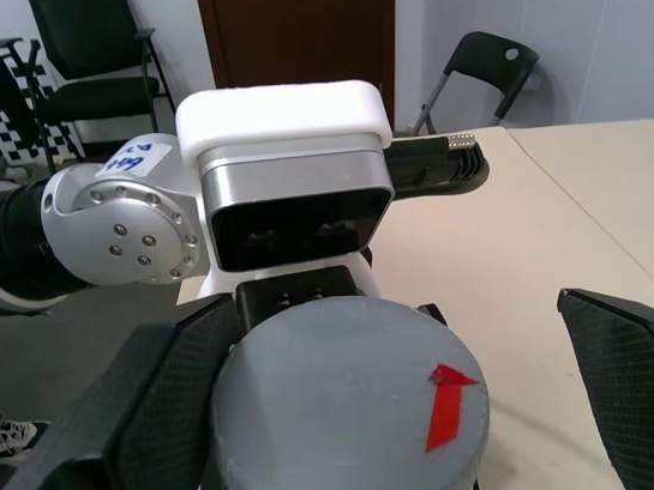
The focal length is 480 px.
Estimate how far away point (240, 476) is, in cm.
6.7
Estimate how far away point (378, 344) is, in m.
0.081
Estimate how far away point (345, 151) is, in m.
0.100
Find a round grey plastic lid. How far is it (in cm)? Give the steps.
Pixel: (325, 392)
Opposite edges: (214, 432), (488, 407)
Size in pixels = sqrt((488 - 214)^2 + (432 - 407)^2) = 275 px
True size: about 4.2 cm
Distance = focal length * true size / size in pixels = 480 * 4.2 / 275 = 7.3 cm
